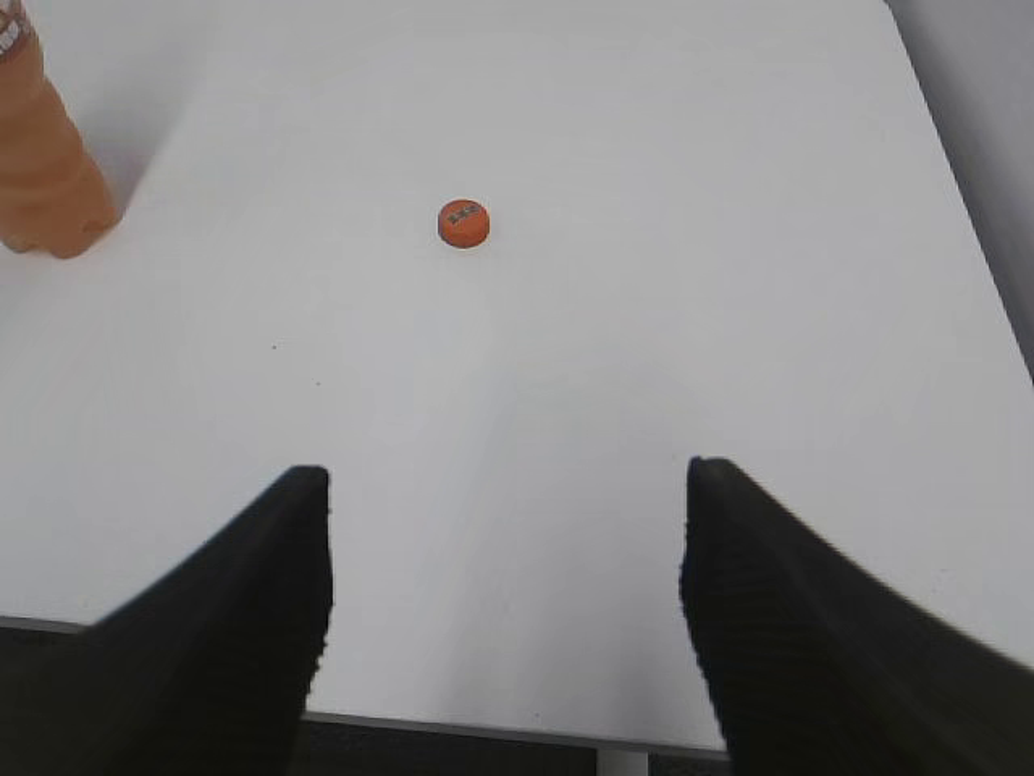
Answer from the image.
> Do you know how wide the cap is?
Options: 2.9 cm | 5.5 cm
2.9 cm
> Estimate the distance from the camera to the cap.
Options: 24.7 cm | 13.5 cm | 45.1 cm
45.1 cm
